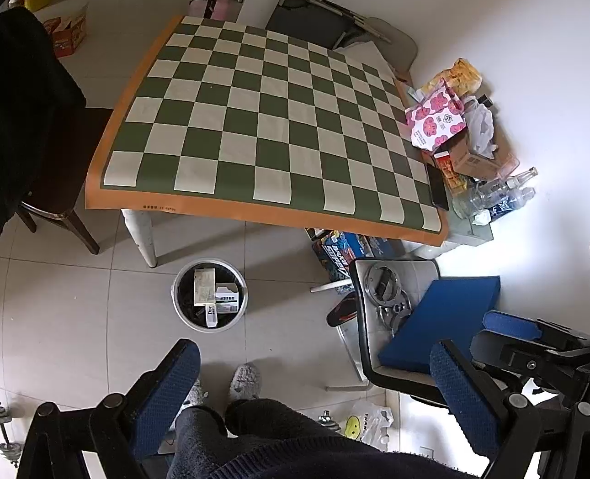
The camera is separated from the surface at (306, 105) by 26.4 inches.
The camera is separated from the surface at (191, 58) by 23.2 inches.
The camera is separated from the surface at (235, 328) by 43.2 inches.
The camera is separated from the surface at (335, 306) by 51.5 inches.
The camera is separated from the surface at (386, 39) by 48.2 inches.
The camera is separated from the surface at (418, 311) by 35.6 inches.
